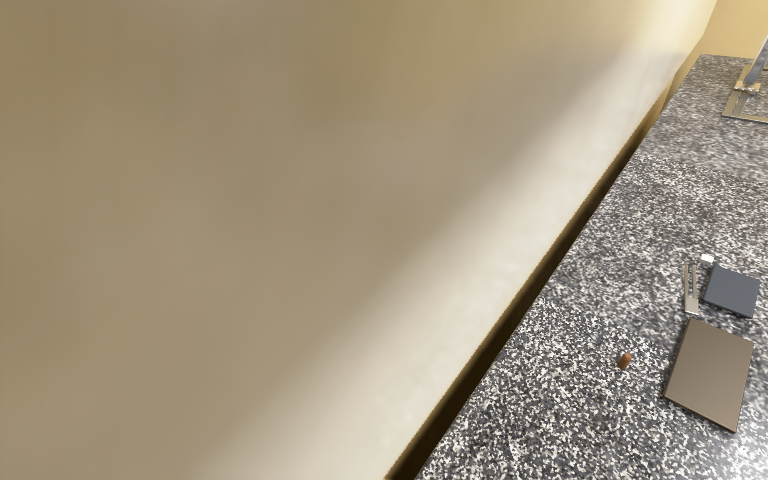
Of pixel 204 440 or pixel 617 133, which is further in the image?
pixel 617 133

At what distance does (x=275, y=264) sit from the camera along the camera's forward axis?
27.6cm

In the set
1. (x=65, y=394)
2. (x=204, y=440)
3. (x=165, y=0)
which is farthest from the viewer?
(x=204, y=440)

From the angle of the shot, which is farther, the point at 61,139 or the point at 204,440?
the point at 204,440

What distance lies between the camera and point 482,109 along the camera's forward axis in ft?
1.41

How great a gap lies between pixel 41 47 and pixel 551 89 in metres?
0.59

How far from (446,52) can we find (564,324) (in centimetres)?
72.9

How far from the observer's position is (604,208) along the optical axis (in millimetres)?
1144

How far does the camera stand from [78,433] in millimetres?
210

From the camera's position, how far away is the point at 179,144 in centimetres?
19.4

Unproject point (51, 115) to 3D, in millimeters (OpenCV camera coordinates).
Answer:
(-130, -49, 153)

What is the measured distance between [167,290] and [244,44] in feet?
0.46

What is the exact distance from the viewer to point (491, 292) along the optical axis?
28.82 inches

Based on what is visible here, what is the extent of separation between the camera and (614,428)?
27.78 inches

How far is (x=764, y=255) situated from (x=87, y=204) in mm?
1319

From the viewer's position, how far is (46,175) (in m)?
0.16

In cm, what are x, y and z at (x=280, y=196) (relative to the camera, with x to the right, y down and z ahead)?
(-6.8, -2.8, 25.6)

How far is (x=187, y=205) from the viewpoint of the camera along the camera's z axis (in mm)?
209

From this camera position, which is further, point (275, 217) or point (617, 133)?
point (617, 133)

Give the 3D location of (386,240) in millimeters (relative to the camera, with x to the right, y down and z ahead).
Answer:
(2, 0, 377)

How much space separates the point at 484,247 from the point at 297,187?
40.6 centimetres

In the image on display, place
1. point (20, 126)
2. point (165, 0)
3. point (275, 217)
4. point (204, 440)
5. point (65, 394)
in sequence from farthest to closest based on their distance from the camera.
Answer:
point (204, 440) > point (275, 217) > point (65, 394) > point (165, 0) > point (20, 126)

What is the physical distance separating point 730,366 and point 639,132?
5.333 ft
